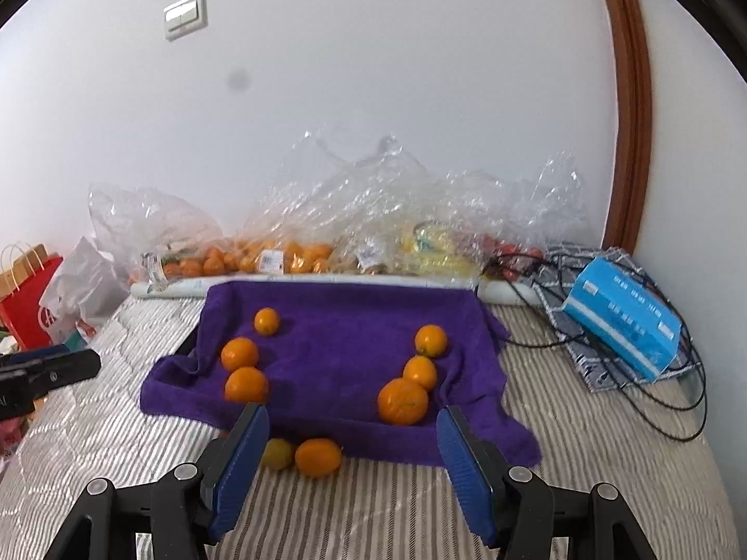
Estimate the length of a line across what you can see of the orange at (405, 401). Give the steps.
Physical span: about 4.1 cm
Edge pixels: (378, 398), (427, 405)
Span in the image = sqrt((427 - 378)^2 + (405 - 398)^2) = 49 px
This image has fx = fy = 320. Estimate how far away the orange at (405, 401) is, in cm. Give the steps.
Depth = focal length * physical span / span in the image = 320 * 4.1 / 49 = 26.8 cm
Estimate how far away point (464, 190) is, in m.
0.385
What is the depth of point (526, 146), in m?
0.421
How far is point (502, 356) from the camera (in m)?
0.328
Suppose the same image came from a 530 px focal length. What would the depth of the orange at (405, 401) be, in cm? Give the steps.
Depth = focal length * physical span / span in the image = 530 * 4.1 / 49 = 44.3 cm
